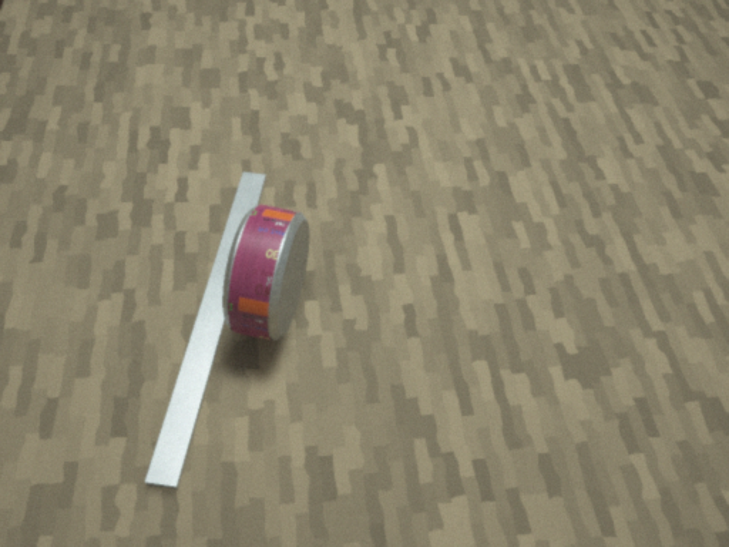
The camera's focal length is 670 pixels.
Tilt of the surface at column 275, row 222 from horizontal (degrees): 13
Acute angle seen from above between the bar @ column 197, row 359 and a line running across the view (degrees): 83
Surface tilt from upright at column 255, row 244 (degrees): 76
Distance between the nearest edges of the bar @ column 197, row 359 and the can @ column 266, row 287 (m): 0.011
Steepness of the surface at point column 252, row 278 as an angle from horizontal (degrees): 41
